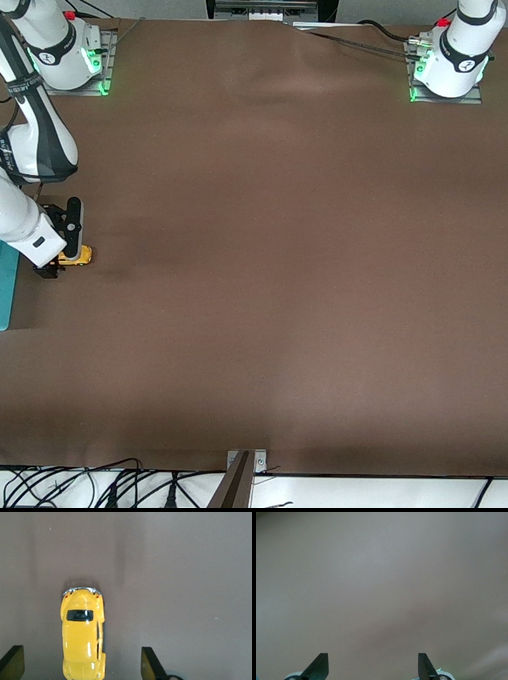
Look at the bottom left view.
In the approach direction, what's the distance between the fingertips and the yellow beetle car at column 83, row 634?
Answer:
1.2 in.
